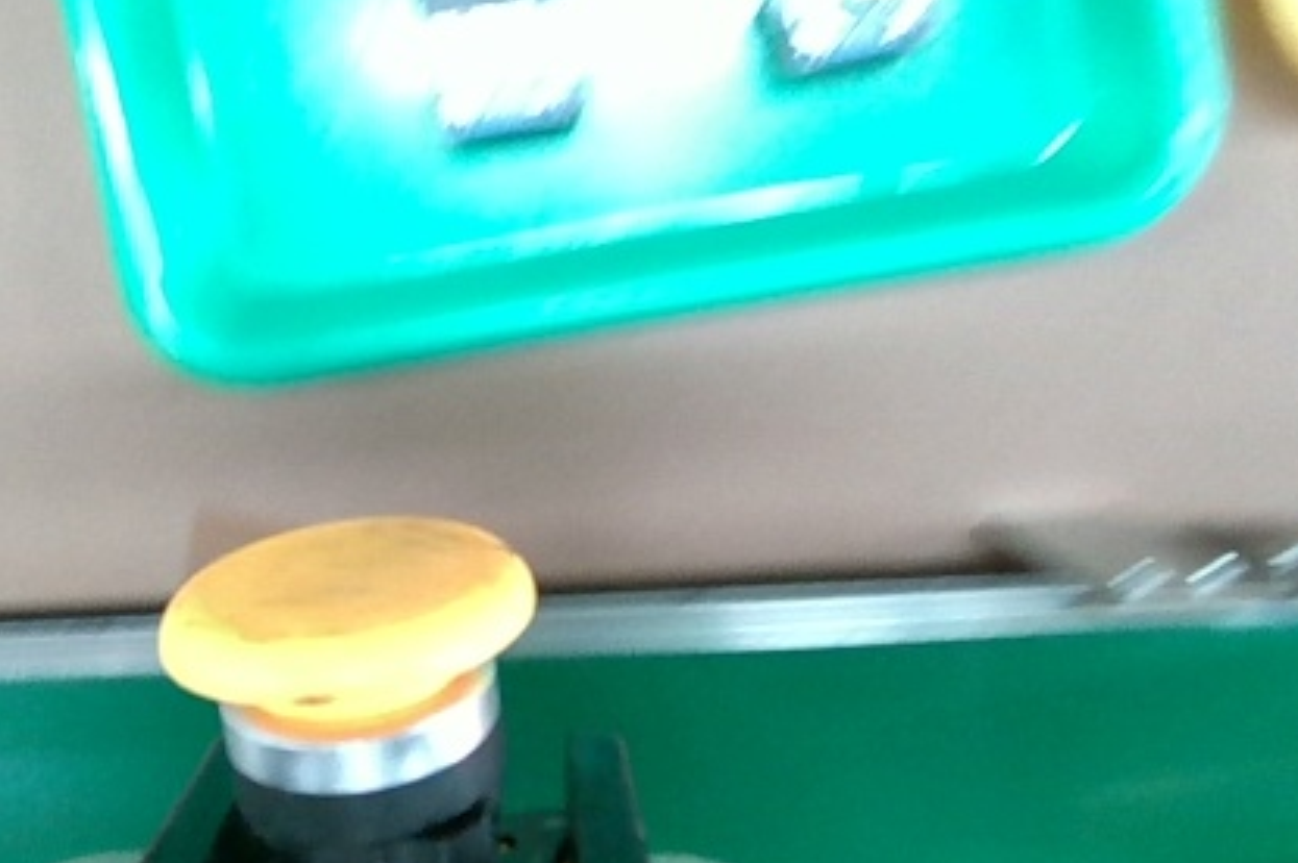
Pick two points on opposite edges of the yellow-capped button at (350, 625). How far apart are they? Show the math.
True size ≈ 4.0 cm
Edge pixels: (165, 662), (533, 589)
Size in the image = √((533 - 165)² + (662 - 589)²) = 375 px
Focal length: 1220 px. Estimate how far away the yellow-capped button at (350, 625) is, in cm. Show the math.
Depth = focal length · true size / size in the image = 1220 · 4.0 / 375 = 13.0 cm
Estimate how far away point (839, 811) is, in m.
0.245
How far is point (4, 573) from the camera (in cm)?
32.1
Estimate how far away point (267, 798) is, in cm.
12.4
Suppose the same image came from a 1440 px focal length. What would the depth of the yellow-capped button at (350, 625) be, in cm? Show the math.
Depth = focal length · true size / size in the image = 1440 · 4.0 / 375 = 15.4 cm
